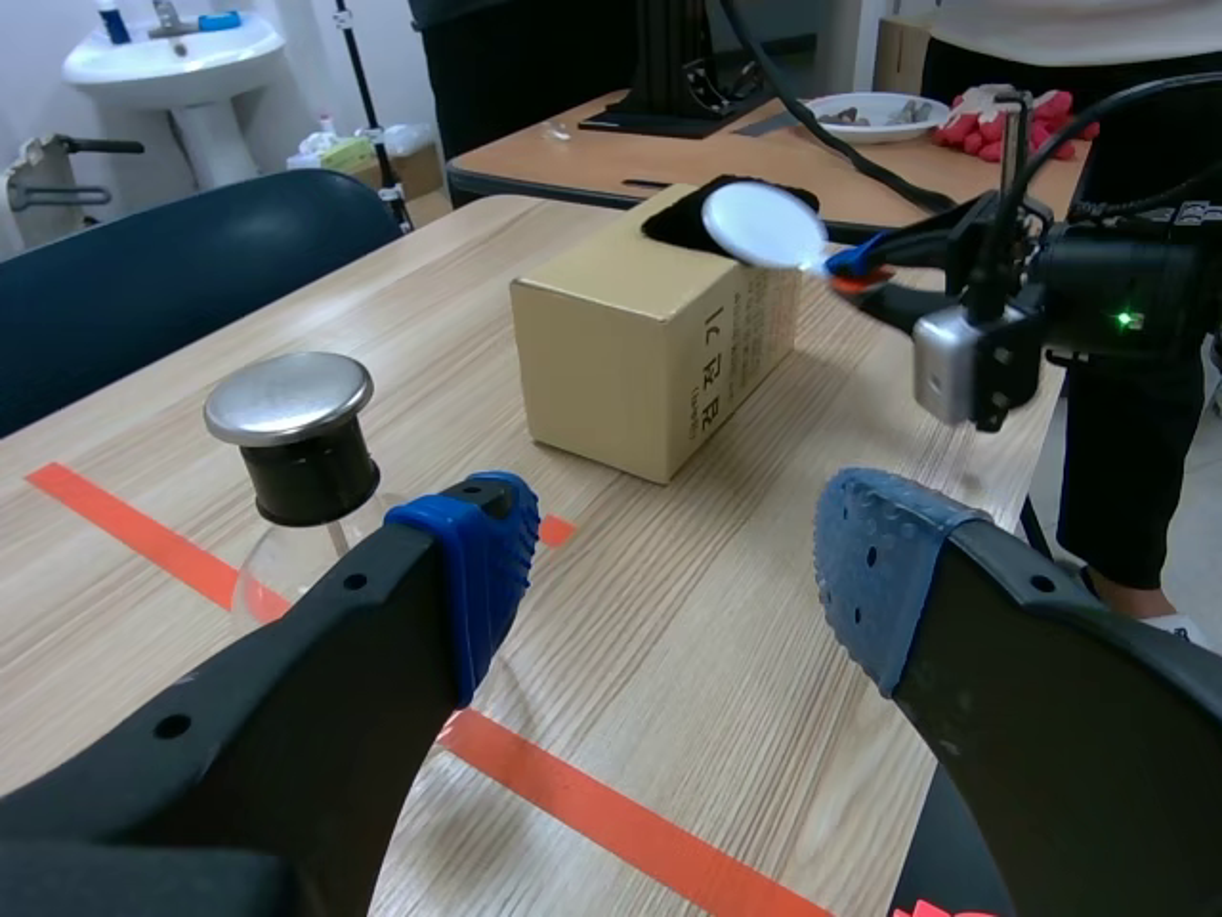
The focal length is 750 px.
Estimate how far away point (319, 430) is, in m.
0.218
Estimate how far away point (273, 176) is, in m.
0.706
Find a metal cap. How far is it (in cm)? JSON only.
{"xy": [287, 400], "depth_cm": 22.5}
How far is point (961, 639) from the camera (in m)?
0.100
